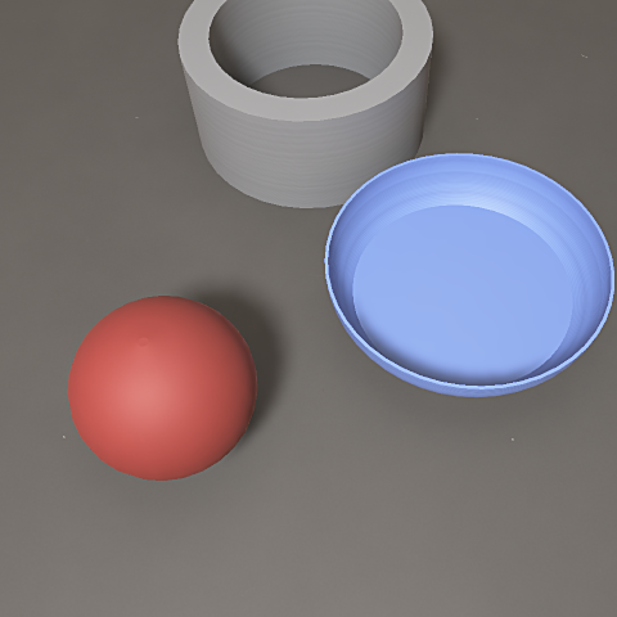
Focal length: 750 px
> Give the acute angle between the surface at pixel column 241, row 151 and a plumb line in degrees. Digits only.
0
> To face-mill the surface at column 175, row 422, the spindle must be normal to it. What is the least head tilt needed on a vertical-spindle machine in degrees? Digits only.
50
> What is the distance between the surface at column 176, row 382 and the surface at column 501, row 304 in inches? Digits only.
4.9
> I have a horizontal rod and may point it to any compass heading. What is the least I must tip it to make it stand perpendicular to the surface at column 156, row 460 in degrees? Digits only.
15
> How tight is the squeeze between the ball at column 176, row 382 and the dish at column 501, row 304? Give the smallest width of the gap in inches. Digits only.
1.3
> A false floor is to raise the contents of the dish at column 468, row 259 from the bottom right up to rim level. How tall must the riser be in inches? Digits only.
0.8
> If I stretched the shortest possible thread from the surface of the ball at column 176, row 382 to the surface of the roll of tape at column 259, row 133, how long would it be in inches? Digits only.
2.8
